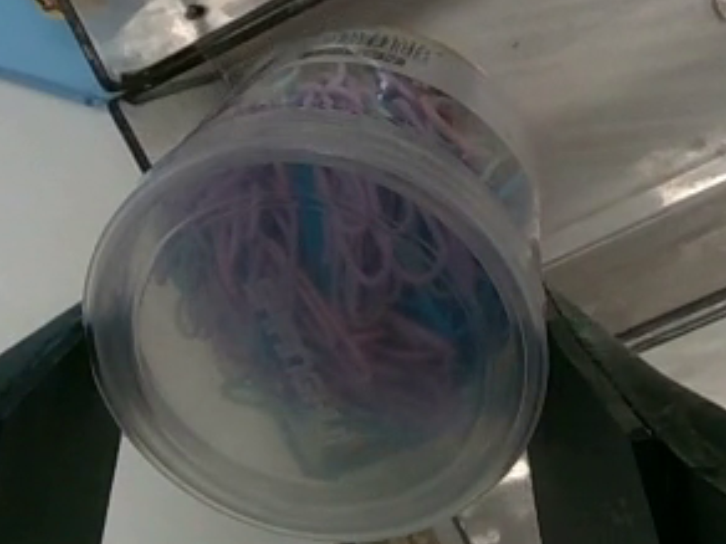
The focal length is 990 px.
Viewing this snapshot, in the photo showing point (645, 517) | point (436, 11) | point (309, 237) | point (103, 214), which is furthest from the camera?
point (103, 214)

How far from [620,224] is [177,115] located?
0.346 feet

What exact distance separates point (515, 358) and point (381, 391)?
0.71 inches

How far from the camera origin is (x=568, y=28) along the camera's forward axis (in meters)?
0.22

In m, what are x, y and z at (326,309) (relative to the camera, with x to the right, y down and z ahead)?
(-0.005, 0.005, 0.125)

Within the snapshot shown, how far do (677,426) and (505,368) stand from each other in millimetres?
34

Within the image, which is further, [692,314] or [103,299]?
[692,314]

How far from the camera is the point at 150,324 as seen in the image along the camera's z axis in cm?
12.8

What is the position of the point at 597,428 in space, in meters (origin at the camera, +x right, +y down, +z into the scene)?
(0.024, 0.016, 0.103)

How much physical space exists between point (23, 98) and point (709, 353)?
0.571ft

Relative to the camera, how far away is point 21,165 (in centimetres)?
23.9

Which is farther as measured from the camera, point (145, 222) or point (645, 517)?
point (145, 222)

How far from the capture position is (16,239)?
0.799 ft

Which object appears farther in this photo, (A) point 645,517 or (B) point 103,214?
(B) point 103,214

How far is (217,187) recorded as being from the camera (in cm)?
11.9

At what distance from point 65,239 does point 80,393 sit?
0.13 m

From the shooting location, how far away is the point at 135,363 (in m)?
0.13

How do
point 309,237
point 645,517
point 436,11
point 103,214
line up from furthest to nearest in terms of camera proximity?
point 103,214
point 436,11
point 309,237
point 645,517

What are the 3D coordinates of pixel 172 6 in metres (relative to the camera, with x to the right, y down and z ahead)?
(-0.041, -0.057, 0.207)

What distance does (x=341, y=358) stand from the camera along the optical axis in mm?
128

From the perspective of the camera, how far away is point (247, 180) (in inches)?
4.66

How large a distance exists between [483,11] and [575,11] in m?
0.02

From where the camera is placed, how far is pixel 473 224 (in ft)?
0.39
